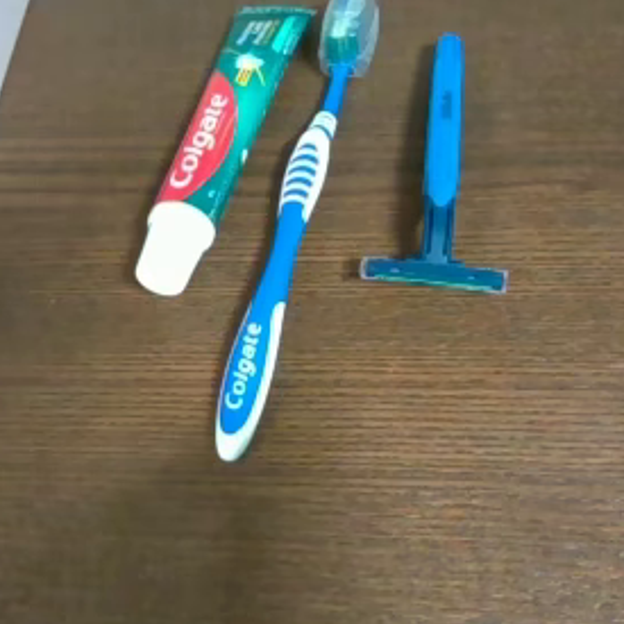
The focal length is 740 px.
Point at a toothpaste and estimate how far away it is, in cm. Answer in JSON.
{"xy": [271, 26], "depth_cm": 28.9}
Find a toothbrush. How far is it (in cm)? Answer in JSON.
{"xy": [350, 19], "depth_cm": 27.1}
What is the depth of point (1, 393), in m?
0.22
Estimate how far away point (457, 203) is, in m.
0.25
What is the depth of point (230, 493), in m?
0.20
